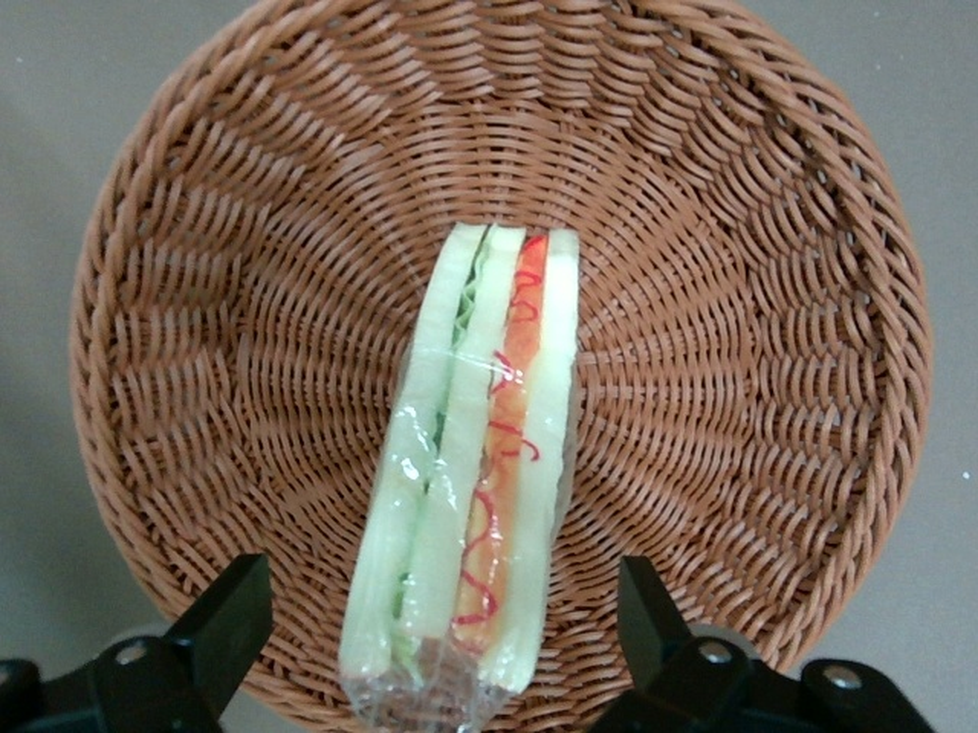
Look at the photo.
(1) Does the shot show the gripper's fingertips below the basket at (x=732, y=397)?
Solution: Yes.
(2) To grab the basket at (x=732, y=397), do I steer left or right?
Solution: Right, that's it.
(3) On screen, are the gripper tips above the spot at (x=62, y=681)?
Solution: Yes.
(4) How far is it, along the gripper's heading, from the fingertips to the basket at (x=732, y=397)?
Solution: Roughly 8.2 cm ahead of the tips.
